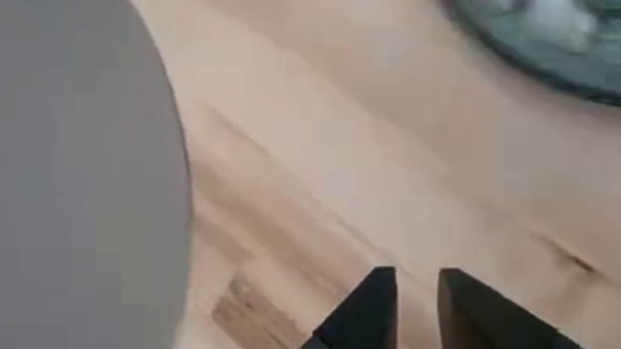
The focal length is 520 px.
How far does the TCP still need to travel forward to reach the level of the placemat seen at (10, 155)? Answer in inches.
About 7.2 inches
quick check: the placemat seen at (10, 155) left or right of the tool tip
Left
